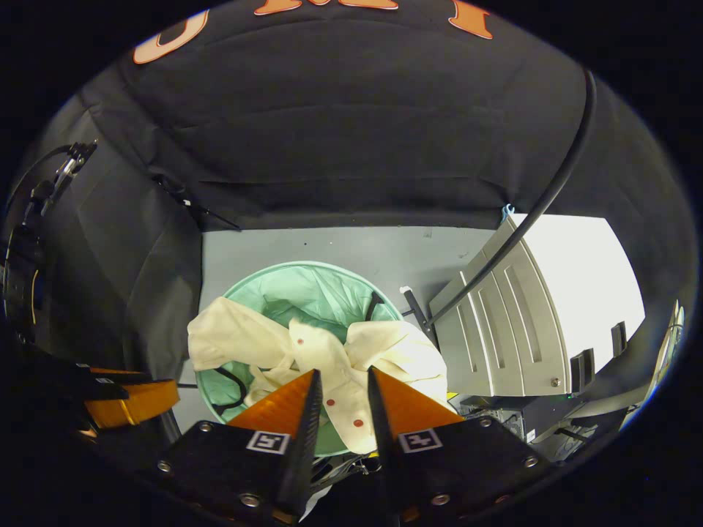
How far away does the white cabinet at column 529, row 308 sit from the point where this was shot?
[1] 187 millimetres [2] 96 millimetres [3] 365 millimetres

3

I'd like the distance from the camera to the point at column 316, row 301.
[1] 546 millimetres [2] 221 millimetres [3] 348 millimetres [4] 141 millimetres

1

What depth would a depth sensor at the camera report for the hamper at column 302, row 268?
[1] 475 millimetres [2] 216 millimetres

1

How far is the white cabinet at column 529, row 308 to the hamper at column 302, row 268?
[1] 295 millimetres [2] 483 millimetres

2

